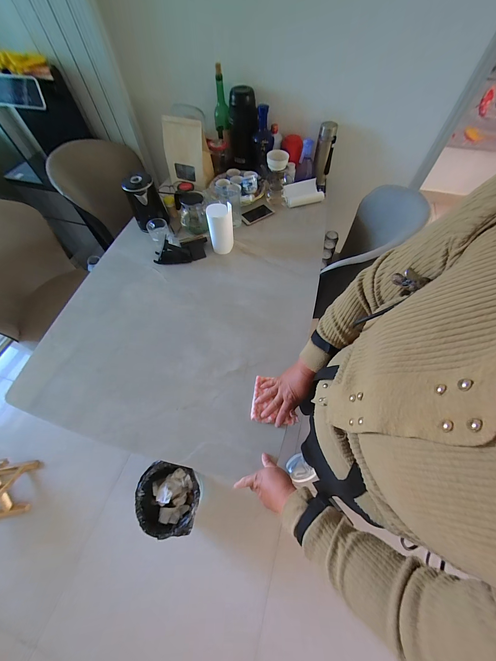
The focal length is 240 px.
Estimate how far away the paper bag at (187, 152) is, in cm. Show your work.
Edge pixels: (181, 117), (198, 190)
Real size ≈ 31.7 cm
Apparent size = √((198 − 181)² + (190 − 117)²) = 75 px
Depth = focal length × real size / apparent size = 240 × 31.7 / 75 = 101.4 cm
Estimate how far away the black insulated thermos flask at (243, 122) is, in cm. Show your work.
Edge pixels: (243, 85), (243, 169)
Real size ≈ 35.2 cm
Apparent size = 169 − 85 = 84 px
Depth = focal length × real size / apparent size = 240 × 35.2 / 84 = 100.6 cm
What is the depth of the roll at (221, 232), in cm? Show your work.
Edge pixels: (218, 203), (222, 255)
Real size ≈ 18.3 cm
Apparent size = √((222 − 218)² + (255 − 203)²) = 52 px
Depth = focal length × real size / apparent size = 240 × 18.3 / 52 = 84.5 cm
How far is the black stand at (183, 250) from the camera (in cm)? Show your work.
Edge pixels: (153, 260), (206, 257)
Real size ≈ 18.6 cm
Apparent size = √((206 − 153)² + (260 − 257)²) = 53 px
Depth = focal length × real size / apparent size = 240 × 18.6 / 53 = 84.2 cm
